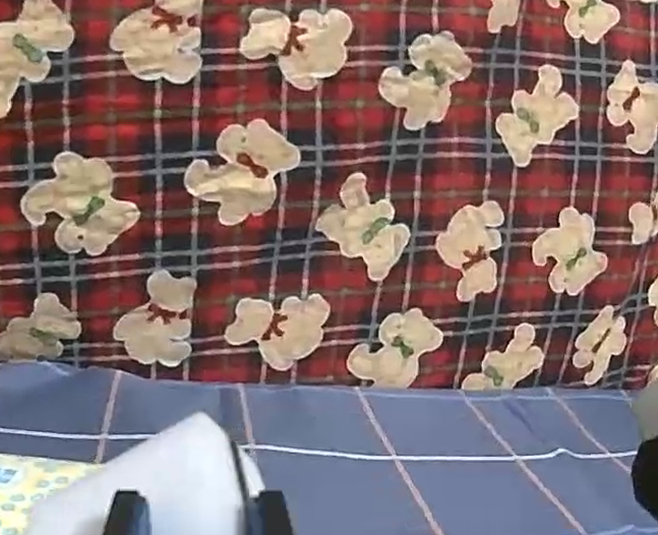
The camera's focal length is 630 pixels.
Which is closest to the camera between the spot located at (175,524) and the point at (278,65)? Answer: spot located at (175,524)
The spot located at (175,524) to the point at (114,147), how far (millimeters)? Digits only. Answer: 318
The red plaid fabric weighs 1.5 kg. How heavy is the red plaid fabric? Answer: The red plaid fabric weighs 1.5 kg.
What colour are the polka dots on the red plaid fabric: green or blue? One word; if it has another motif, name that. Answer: Bears
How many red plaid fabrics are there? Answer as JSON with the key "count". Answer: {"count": 1}
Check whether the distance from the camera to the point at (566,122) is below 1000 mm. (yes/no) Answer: yes
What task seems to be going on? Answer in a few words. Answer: Handling fabric or bedding
